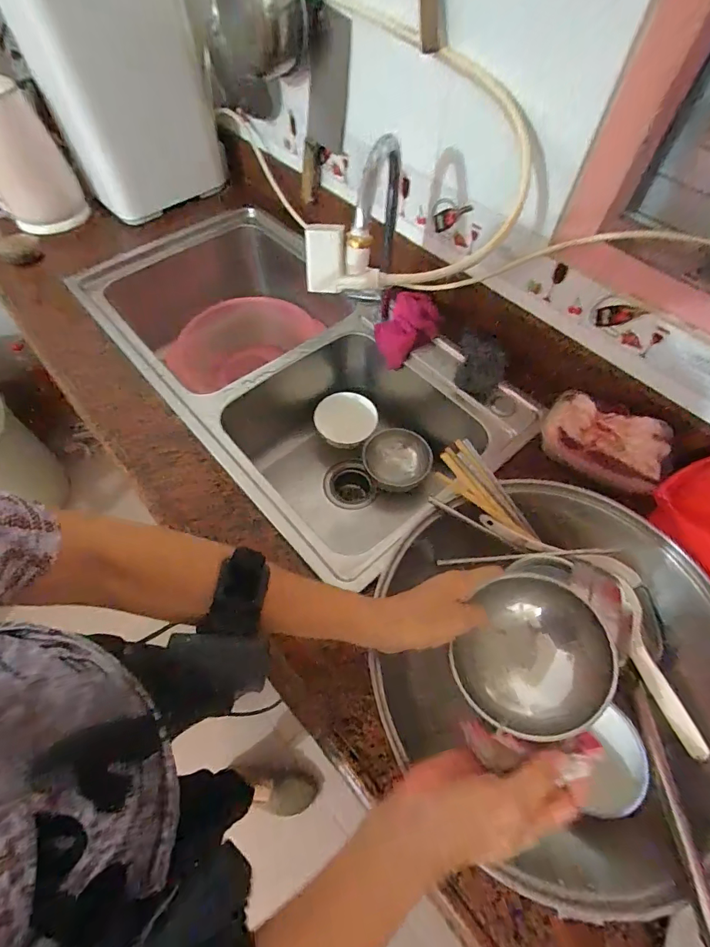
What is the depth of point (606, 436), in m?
0.533
